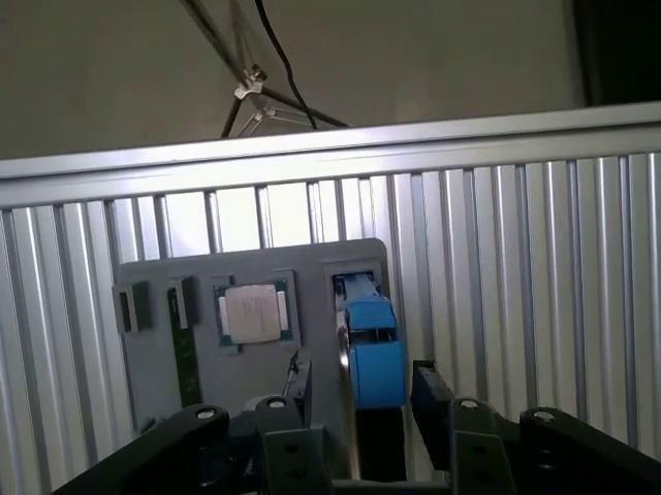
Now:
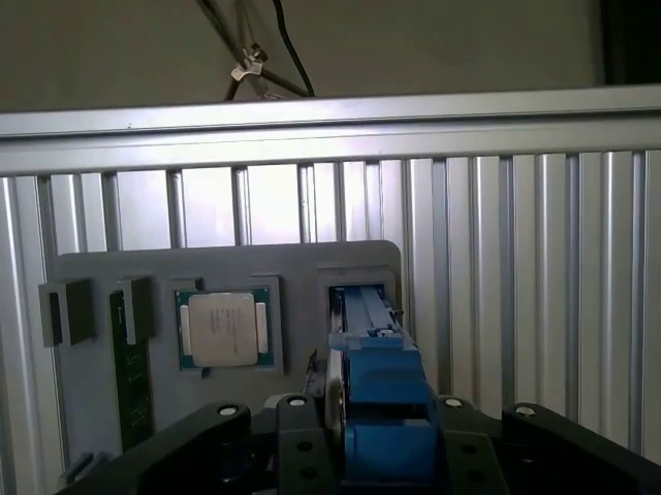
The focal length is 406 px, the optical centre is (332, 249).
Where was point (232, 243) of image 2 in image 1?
[257, 246]
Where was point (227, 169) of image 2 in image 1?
[251, 188]
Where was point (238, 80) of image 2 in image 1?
[240, 99]
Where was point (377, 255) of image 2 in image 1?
[368, 249]
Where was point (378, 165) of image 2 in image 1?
[369, 180]
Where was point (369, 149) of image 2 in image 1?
[361, 168]
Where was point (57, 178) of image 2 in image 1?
[119, 202]
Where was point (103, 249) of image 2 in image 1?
[157, 255]
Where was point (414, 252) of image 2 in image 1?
[400, 247]
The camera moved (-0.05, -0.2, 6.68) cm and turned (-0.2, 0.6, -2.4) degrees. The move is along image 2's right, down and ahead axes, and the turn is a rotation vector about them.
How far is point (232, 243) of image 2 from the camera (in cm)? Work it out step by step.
Same point in image 1: (257, 246)
Lens distortion: small
With the camera's turn undone = (257, 246) rotated by (0.2, -0.6, 2.4) degrees = (253, 241)
Shift in x = 253 − 232 = 21 px
Pixels from centre = 253 − 332 = -79 px
Depth = (focal length × move right − pixels from centre × move ahead) ÷ shift = (406 × (-0.05) − (-79) × 6.68) ÷ 21 = (-20.3 − (-527.72)) ÷ 21 = 507.42 ÷ 21 = 24.2 cm
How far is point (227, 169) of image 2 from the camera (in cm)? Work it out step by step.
Same point in image 1: (251, 188)
Lens distortion: small
With the camera's turn undone = (251, 188) rotated by (0.2, -0.6, 2.4) degrees = (249, 183)
Shift in x = 249 − 227 = 22 px
Pixels from centre = 249 − 332 = -83 px
Depth = (focal length × move right − pixels from centre × move ahead) ÷ shift = (406 × (-0.05) − (-83) × 6.68) ÷ 22 = (-20.3 − (-554.44)) ÷ 22 = 534.14 ÷ 22 = 24.3 cm
